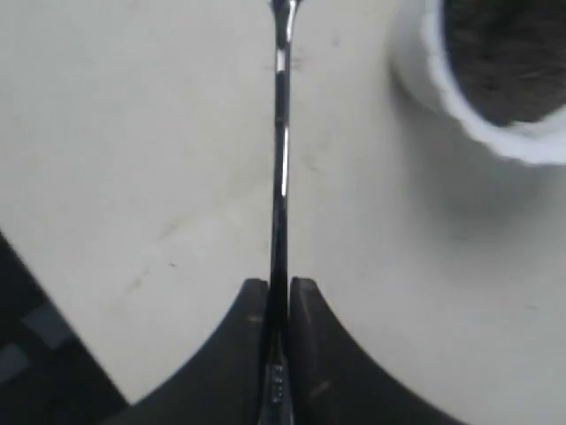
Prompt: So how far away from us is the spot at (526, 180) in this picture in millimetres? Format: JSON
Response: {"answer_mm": 269}

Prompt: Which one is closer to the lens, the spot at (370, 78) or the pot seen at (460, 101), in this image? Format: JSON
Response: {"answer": "pot seen at (460, 101)"}

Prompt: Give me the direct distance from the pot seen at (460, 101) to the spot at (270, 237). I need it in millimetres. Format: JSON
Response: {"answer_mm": 124}

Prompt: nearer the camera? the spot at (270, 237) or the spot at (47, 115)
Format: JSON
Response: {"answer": "spot at (47, 115)"}

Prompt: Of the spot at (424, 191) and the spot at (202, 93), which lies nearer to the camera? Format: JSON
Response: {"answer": "spot at (202, 93)"}

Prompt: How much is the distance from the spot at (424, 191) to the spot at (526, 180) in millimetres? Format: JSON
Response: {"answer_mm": 67}

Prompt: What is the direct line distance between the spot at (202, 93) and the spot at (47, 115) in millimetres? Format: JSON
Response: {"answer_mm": 74}

